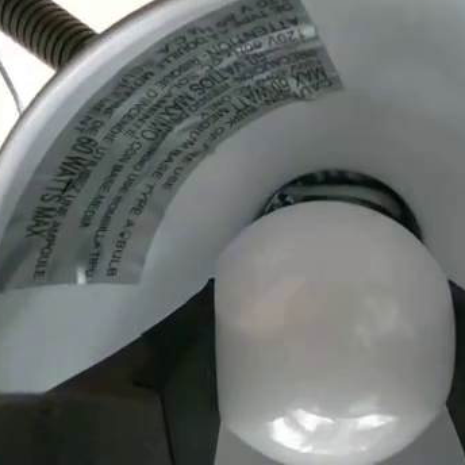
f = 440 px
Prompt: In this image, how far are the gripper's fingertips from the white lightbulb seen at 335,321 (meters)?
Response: 0.024 m.

